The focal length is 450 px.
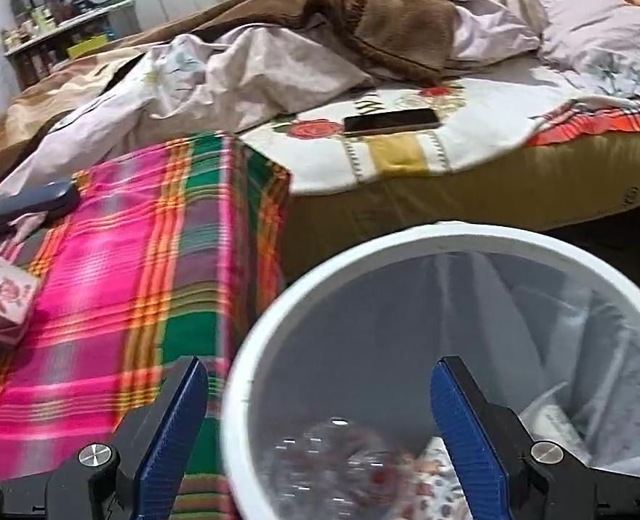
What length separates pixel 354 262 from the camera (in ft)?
0.917

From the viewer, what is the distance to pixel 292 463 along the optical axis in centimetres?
18.2

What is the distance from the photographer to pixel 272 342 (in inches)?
9.55

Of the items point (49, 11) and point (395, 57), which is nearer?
point (395, 57)

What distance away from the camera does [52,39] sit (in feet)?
6.665

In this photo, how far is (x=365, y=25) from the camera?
2.651ft

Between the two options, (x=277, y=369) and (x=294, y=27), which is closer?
(x=277, y=369)

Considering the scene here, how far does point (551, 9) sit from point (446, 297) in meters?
1.031

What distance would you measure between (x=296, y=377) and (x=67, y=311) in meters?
0.183

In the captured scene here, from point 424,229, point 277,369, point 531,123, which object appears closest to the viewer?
point 277,369

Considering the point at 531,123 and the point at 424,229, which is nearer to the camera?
the point at 424,229

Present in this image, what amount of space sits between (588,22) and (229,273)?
3.194 ft

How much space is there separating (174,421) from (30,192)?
46.4 cm

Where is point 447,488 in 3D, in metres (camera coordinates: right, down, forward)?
(0.082, 0.146, 0.253)

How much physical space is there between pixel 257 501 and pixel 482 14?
0.941 metres

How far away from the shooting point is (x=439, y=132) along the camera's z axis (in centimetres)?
65.8

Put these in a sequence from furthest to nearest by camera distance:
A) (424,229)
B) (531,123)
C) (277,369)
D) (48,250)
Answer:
(531,123)
(48,250)
(424,229)
(277,369)

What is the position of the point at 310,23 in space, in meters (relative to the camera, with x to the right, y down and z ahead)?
(-0.017, -0.469, 0.805)

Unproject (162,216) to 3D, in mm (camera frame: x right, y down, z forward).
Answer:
(-138, -38, 376)

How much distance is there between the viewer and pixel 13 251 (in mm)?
387

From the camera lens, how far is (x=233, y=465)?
184 millimetres

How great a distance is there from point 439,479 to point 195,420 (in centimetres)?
22.0

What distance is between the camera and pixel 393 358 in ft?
0.999
